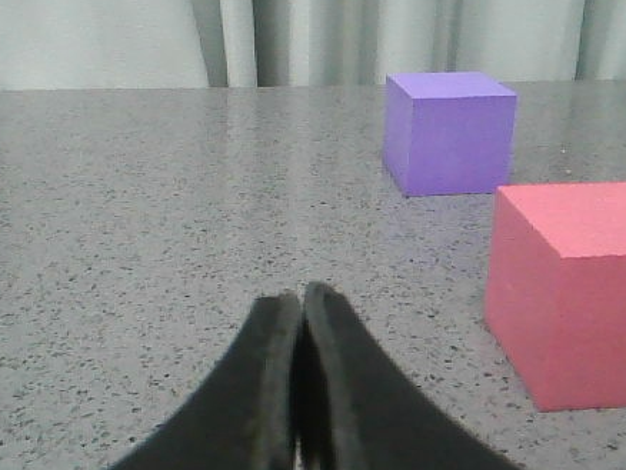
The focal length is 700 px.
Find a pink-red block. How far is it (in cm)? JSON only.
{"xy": [613, 285], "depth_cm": 22.2}
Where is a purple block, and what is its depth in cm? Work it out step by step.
Location: (448, 130)
Endpoints: (385, 134), (512, 134)
Size in the image = 512 − 385 = 127 px
Physical size ≈ 7.8 cm
Depth = focal length × physical size / size in the image = 700 × 7.8 / 127 = 43.0 cm
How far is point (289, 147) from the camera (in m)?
0.491
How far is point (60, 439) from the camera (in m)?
0.226
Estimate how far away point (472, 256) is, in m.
0.340
